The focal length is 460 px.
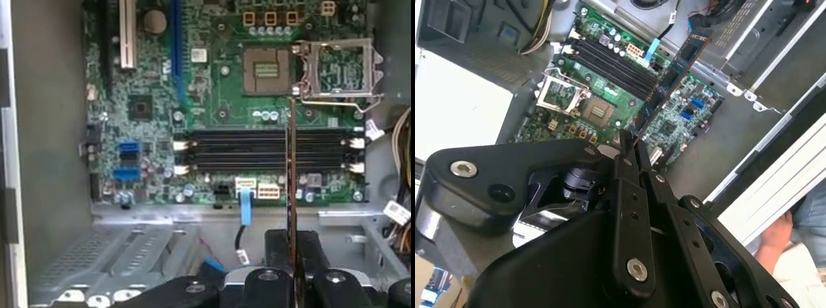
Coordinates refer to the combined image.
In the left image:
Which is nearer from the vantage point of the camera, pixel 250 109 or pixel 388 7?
pixel 388 7

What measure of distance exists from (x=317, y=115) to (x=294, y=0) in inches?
3.97

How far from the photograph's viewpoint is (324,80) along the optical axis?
0.38 m

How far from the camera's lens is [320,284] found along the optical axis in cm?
11.4

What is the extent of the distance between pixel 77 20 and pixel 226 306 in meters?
0.34

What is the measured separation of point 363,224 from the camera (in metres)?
0.40

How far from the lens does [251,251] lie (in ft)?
1.41

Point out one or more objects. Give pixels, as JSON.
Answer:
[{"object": "ram", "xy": [290, 166]}]

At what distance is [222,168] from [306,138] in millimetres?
78

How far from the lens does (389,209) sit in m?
0.37

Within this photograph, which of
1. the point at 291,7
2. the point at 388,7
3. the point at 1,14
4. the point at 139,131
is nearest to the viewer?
the point at 1,14

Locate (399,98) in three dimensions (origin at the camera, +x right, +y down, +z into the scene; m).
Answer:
(0.139, -0.040, 0.313)

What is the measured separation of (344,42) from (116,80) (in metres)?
0.20

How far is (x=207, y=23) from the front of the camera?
38.8 centimetres

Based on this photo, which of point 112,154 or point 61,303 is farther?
point 112,154

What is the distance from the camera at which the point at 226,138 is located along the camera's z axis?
39.6 cm

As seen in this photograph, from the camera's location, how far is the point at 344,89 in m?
0.38

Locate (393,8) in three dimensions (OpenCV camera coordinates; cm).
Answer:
(14.0, -10.8, 31.8)
